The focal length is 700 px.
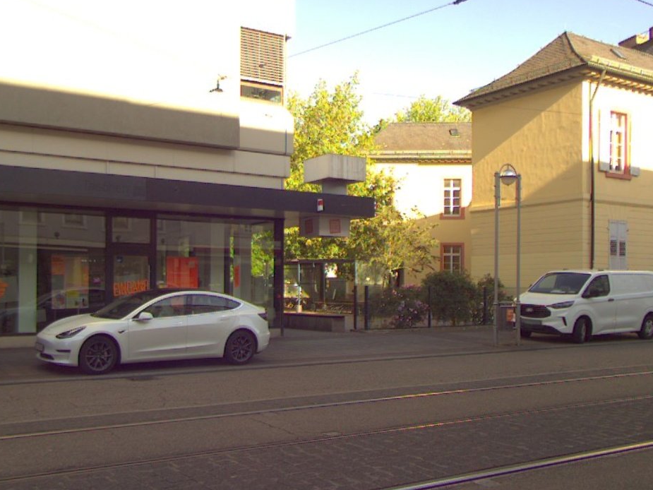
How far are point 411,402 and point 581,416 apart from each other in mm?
1780

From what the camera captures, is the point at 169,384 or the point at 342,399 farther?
the point at 169,384

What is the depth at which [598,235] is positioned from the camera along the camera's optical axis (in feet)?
89.4

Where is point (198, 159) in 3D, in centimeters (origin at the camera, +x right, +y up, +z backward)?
(-334, 211, -1785)

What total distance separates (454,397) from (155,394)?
382cm

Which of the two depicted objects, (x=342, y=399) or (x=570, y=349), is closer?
(x=342, y=399)

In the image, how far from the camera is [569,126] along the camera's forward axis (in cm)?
2697

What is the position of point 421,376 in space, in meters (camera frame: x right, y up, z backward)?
(1.36, -1.87, -10.32)

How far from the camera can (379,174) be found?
44.4 m

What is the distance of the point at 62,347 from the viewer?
11541 millimetres

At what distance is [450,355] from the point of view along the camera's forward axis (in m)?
14.5

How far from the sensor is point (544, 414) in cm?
735

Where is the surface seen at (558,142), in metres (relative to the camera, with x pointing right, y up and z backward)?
(8.61, 3.65, -27.35)

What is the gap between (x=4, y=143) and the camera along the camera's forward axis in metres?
15.0

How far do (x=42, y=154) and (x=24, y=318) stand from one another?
365cm

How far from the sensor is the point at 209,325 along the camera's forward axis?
13133mm

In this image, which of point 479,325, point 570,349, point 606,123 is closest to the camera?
point 570,349

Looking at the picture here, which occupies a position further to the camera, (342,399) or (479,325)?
(479,325)

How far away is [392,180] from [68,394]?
32.0 m

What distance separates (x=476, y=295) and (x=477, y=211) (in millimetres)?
7275

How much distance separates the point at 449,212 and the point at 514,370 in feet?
111

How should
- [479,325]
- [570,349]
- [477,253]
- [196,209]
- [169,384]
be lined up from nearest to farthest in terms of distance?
[169,384] → [570,349] → [196,209] → [479,325] → [477,253]

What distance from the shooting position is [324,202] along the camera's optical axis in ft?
58.6
